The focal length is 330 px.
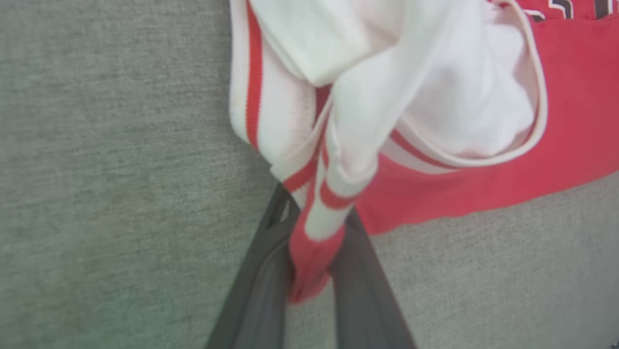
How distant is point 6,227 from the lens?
0.311ft

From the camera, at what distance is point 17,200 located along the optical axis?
3.76 inches

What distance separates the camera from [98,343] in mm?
103

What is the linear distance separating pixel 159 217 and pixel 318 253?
0.194 feet

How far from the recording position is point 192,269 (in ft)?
0.362

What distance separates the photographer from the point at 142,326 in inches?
4.20

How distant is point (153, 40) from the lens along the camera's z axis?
0.105 meters

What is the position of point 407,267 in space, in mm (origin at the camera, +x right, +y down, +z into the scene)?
(41, 38, 139)

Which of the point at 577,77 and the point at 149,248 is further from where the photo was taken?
the point at 577,77

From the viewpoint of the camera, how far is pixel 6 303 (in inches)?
3.76

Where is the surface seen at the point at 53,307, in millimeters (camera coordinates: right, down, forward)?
(-74, 38, 99)

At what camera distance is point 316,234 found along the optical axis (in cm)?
7.0

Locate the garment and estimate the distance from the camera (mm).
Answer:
[604, 90], 159 mm

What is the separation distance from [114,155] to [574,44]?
0.209 meters

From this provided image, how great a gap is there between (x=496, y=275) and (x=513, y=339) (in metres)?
0.040

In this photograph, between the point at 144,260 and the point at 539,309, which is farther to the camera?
the point at 539,309
